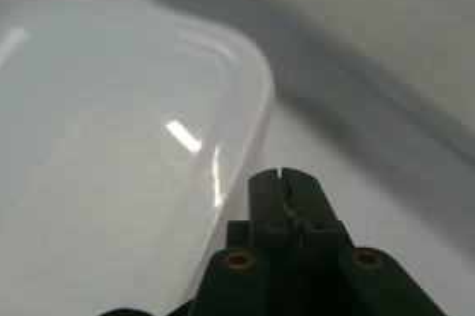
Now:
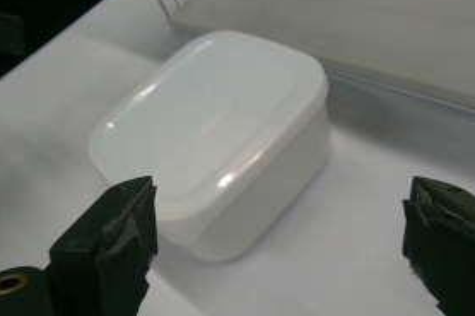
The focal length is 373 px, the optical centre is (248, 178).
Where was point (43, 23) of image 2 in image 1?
out of view
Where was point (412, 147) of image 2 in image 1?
[368, 162]
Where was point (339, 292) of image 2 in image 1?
out of view
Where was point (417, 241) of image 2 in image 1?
on the gripper
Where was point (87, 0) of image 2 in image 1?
out of view
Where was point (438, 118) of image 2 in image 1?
[407, 133]
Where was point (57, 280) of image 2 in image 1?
on the gripper
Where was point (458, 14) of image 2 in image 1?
[467, 8]
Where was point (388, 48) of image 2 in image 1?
[377, 25]
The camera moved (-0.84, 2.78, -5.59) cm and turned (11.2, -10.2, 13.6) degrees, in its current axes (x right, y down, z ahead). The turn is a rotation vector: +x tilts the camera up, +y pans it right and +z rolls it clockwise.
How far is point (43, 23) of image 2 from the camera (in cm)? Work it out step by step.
Same point in image 1: out of view, so can't triangulate
Depth ≈ 53.9 cm
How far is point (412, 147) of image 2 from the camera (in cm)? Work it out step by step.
Same point in image 1: (368, 162)
Lens distortion: small
Corrected for the turn = (368, 162) rotated by (-11.2, 10.2, -13.6) degrees = (448, 198)
Parallax in y = 198 − 147 = 51 px
Pixels from centre = 198 − 178 = 20 px
Depth = (focal length × move down − pixels from centre × move ahead) / parallax = (373 × 2.78 − 20 × (-5.59)) / 51 = (1036.94 − (-111.8)) / 51 = 1148.74 / 51 = 22.5 cm
